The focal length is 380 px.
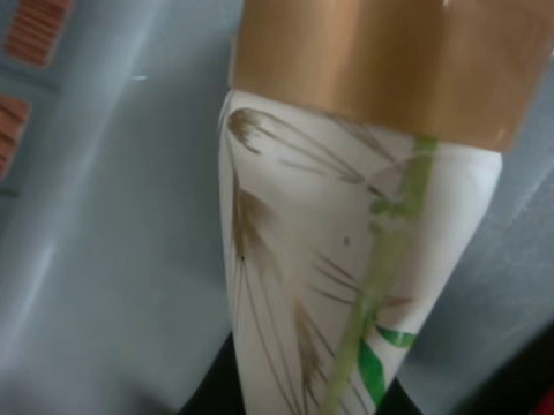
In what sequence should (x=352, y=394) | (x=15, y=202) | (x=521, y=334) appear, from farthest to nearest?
1. (x=15, y=202)
2. (x=521, y=334)
3. (x=352, y=394)

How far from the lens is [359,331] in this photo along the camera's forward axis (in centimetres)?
7.4

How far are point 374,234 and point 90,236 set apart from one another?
10.0 cm

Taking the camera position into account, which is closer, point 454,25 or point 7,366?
point 454,25

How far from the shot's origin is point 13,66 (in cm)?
10.3

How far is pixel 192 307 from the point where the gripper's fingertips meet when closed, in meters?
0.041

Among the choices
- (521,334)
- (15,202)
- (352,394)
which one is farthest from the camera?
(15,202)

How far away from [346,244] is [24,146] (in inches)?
4.04

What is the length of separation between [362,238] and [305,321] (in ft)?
0.067

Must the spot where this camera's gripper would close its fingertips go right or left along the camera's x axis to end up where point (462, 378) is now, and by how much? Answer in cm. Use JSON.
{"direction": "right", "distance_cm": 4.7}

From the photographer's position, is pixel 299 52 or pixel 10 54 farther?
pixel 10 54

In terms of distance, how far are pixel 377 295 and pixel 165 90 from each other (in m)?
0.091

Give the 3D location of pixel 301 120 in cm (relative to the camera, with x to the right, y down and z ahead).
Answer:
(0.5, -1.8, 7.7)

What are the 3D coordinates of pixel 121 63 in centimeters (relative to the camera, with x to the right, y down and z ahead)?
(-4.9, -4.6, 12.1)

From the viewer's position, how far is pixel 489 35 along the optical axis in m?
0.078

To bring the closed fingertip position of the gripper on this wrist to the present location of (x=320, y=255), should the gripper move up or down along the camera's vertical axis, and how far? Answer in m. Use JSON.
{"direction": "up", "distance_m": 0.025}

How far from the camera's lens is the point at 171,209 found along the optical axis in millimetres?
123

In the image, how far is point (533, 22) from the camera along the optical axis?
83 mm

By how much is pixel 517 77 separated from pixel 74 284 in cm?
14.9

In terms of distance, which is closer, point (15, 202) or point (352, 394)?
point (352, 394)

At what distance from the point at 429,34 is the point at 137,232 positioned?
10.3 cm

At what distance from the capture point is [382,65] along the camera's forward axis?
7.5 centimetres

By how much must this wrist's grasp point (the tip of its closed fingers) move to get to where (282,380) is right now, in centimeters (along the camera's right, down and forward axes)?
(-0.2, -0.1, -2.4)

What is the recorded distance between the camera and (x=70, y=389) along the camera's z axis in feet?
0.262

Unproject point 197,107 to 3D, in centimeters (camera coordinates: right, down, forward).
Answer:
(-2.4, -3.1, 11.8)

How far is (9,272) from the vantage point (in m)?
0.131

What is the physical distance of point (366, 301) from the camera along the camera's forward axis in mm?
75
